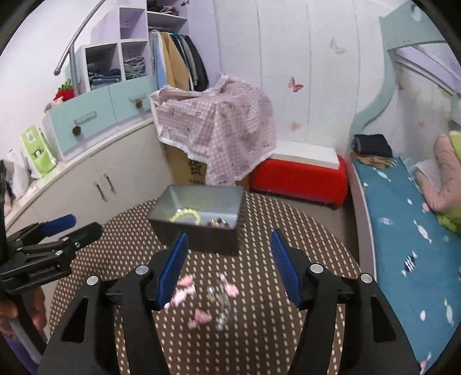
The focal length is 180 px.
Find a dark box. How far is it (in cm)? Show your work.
Location: (213, 202)
Edges: (191, 249), (199, 185)
Span in pixels = √((199 - 191)² + (249 - 185)²) = 64 px
Real span ≈ 11.4 cm
Depth = focal length × real span / span in pixels = 180 × 11.4 / 64 = 32.1 cm
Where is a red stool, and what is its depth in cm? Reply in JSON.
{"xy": [296, 180], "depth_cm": 126.5}
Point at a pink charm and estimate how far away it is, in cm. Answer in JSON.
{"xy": [188, 279], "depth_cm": 23.6}
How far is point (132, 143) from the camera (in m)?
0.878
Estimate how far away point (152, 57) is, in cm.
88.9
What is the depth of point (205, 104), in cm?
79.9
